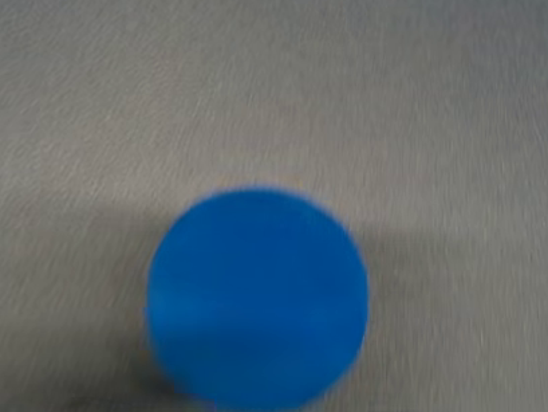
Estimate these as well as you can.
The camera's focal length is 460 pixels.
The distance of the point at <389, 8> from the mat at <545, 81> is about 4.9 centimeters.
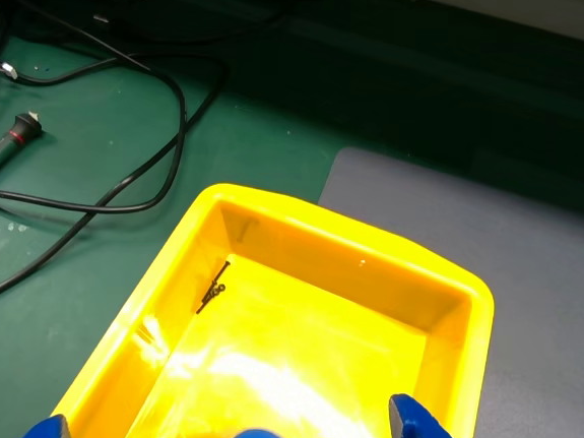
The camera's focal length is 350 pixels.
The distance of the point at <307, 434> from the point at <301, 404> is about 1.2 centimeters.
